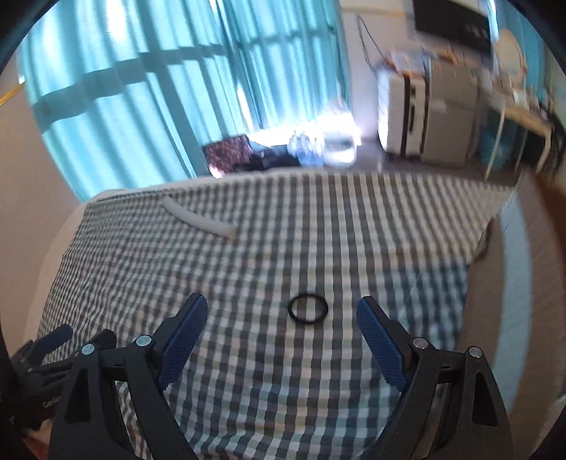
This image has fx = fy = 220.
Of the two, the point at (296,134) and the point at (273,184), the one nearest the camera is the point at (273,184).
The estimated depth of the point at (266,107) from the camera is 1.69 m.
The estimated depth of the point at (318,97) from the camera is 1.53 m.
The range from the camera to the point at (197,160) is 1.27 m.
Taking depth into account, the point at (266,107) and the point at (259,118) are 0.13 m apart.
